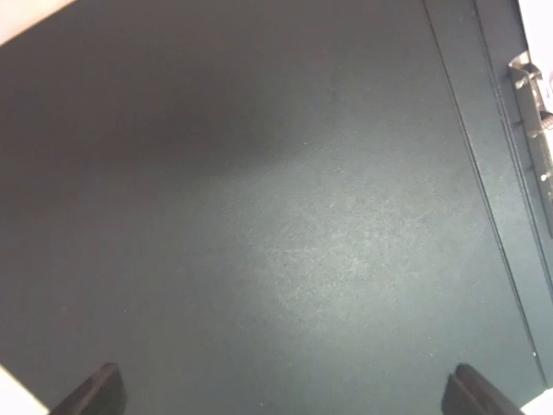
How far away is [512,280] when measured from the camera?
197mm

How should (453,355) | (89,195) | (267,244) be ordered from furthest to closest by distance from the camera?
(453,355) → (267,244) → (89,195)

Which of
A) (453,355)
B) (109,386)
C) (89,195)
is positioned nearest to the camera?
(109,386)

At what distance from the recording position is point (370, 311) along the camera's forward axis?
7.32 inches

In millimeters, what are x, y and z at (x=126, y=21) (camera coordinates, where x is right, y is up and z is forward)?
(-56, 65, 126)

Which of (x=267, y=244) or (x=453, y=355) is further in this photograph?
(x=453, y=355)

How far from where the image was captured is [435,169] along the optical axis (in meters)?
0.166

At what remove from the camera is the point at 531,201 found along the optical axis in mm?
180

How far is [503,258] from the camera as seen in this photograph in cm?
19.0

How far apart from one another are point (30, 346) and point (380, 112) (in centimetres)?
18.6

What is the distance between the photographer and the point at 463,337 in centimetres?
20.3

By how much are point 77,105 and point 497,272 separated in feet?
0.724

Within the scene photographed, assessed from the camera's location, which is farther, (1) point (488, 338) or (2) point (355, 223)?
(1) point (488, 338)

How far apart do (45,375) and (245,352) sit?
3.62 inches

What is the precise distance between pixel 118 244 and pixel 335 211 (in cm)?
9.8

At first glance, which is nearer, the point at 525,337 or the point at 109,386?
the point at 109,386

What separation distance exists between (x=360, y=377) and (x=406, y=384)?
31 millimetres

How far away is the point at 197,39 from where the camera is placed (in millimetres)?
131

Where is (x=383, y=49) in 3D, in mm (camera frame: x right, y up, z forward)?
(46, 64, 143)

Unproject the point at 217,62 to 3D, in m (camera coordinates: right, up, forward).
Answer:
(-0.024, 0.054, 0.135)

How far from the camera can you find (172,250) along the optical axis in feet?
0.515

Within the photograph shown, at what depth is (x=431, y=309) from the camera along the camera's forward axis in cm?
19.3

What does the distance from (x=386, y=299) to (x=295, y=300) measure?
0.050 meters
